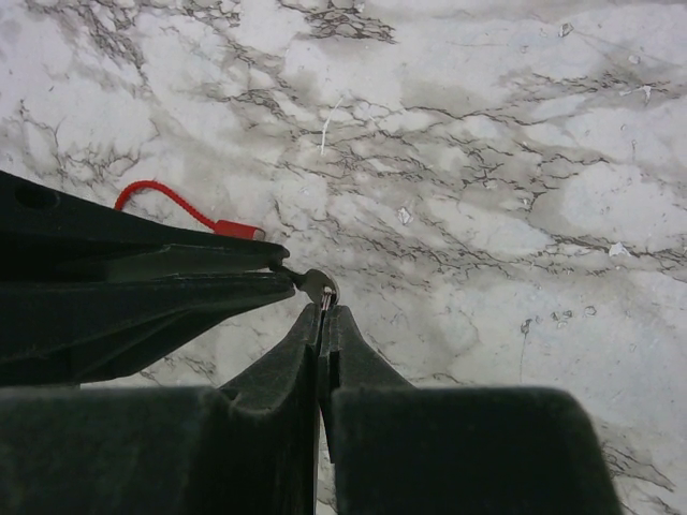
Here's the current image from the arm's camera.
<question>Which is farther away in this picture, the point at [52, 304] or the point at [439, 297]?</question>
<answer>The point at [439, 297].</answer>
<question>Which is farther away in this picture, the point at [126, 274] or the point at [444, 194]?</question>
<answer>The point at [444, 194].</answer>
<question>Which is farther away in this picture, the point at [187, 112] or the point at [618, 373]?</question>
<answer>The point at [187, 112].</answer>
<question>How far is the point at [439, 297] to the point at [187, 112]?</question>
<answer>23.5cm.</answer>
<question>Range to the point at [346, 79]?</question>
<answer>28.7cm.</answer>
